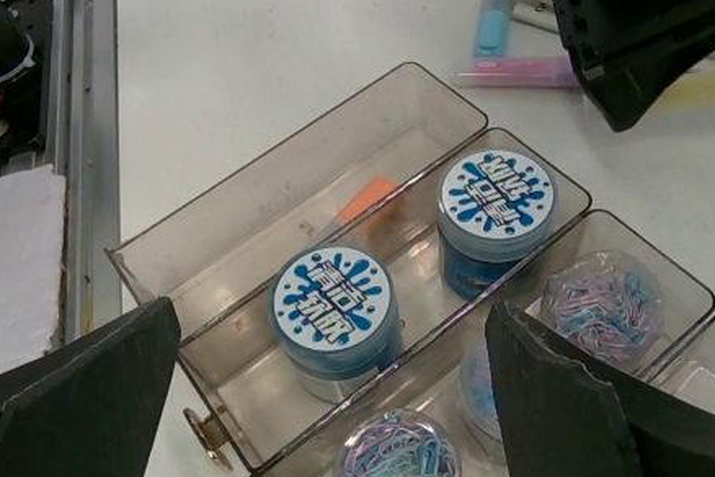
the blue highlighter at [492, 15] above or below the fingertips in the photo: above
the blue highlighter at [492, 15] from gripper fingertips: 0.413 meters
